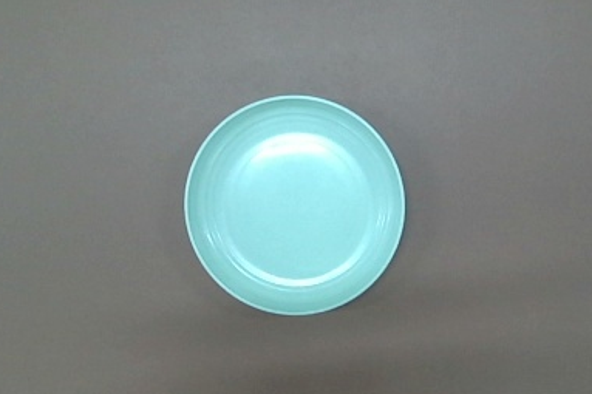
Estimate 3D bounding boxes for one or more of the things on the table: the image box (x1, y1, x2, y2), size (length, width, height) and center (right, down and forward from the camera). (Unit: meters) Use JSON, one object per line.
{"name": "mint green plate", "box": [184, 96, 405, 315], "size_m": [0.193, 0.192, 0.022], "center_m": [-0.001, 0.008, 0.554]}

